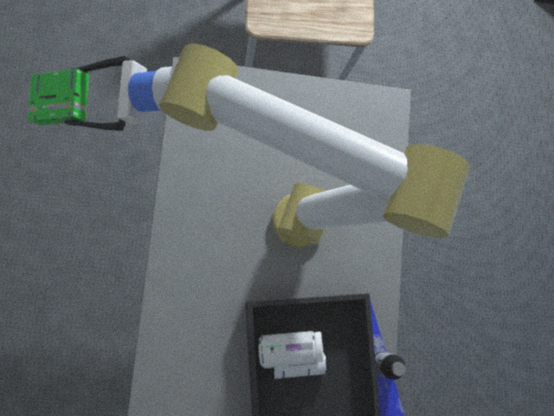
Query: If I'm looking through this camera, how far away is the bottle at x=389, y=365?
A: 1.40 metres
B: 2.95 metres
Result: A: 1.40 metres
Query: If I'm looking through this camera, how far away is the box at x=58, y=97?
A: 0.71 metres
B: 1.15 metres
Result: B: 1.15 metres
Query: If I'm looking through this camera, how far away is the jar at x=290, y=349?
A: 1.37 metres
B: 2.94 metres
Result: A: 1.37 metres
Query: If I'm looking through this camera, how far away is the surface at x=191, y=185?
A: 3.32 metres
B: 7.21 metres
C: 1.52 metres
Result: C: 1.52 metres
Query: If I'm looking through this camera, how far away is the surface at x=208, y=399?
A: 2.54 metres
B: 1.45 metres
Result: B: 1.45 metres
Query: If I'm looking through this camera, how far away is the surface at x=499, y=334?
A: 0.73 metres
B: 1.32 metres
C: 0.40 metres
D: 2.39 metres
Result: D: 2.39 metres
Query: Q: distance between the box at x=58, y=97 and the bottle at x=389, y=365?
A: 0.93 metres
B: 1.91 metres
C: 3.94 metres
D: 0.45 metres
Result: A: 0.93 metres
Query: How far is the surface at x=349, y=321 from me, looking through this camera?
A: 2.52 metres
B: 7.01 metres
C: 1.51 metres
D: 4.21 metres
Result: C: 1.51 metres
